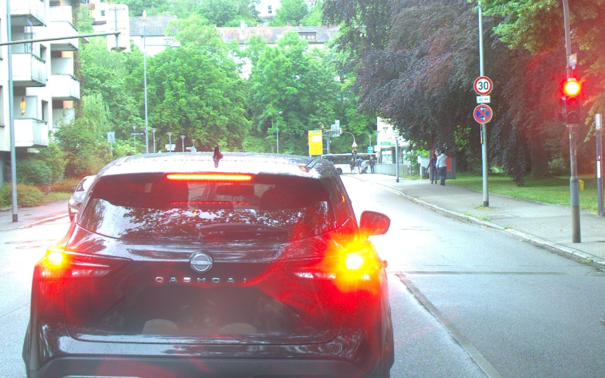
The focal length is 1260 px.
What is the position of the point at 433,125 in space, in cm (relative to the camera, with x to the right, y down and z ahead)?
(626, -302, 6018)

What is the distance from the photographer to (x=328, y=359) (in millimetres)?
5709

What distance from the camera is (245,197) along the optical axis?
582 cm

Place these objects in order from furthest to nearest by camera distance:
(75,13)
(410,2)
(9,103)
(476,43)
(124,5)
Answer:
(75,13), (410,2), (9,103), (476,43), (124,5)

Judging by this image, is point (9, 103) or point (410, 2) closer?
point (9, 103)

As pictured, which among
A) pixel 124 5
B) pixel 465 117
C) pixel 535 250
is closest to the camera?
pixel 535 250

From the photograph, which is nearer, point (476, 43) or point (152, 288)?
point (152, 288)

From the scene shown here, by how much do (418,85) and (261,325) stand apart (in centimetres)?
4974

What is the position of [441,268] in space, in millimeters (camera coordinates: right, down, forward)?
(2118, 1204, 19157)

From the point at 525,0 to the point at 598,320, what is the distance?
2241 cm

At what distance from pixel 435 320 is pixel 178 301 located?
7475mm

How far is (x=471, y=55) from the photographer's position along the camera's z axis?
4548 centimetres

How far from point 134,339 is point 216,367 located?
1.29 feet

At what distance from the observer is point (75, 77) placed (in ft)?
217

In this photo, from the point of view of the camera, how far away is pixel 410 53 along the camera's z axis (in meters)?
58.9

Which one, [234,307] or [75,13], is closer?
[234,307]

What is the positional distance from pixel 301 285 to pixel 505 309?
874 cm

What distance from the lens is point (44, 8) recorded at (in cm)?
5395

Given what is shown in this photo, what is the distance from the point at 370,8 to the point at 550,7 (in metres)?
35.4

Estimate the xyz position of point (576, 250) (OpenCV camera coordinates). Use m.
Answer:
(4.86, 1.09, 22.31)

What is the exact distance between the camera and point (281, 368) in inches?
227

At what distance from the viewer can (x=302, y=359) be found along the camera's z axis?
585 cm

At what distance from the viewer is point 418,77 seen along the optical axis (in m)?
56.7
